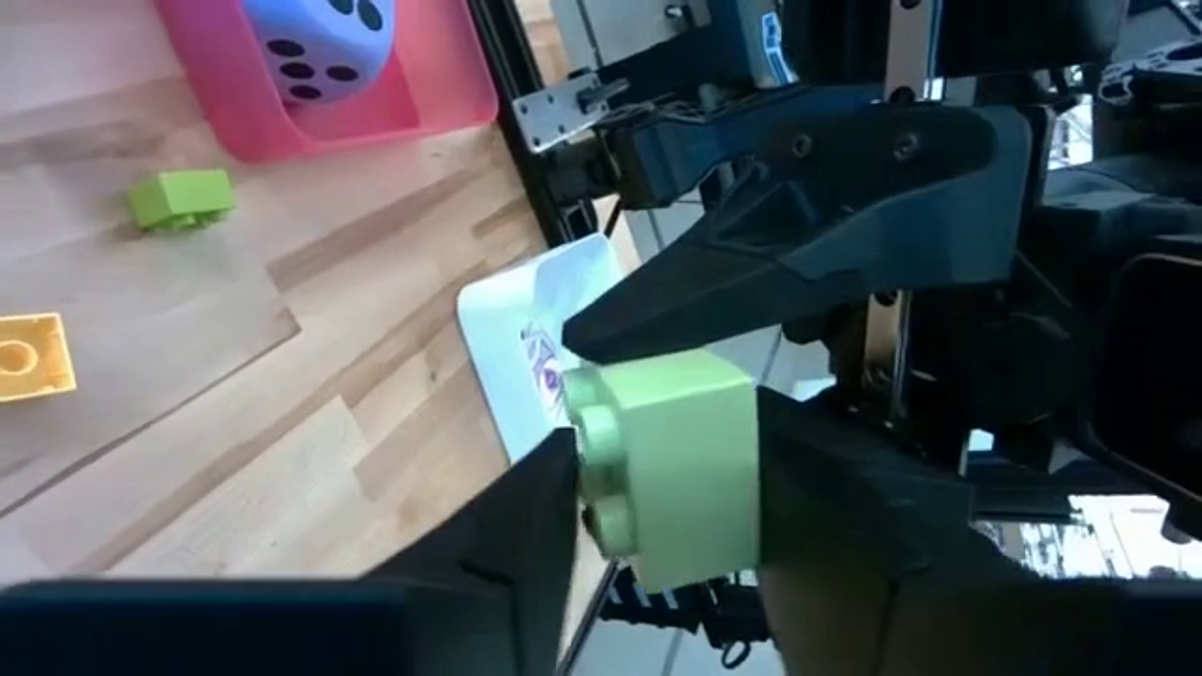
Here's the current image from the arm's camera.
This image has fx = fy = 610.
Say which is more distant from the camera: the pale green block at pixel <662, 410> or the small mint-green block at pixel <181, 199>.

I think the small mint-green block.

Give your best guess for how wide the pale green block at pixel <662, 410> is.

My estimate is 26 mm.

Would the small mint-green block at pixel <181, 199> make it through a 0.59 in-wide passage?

No

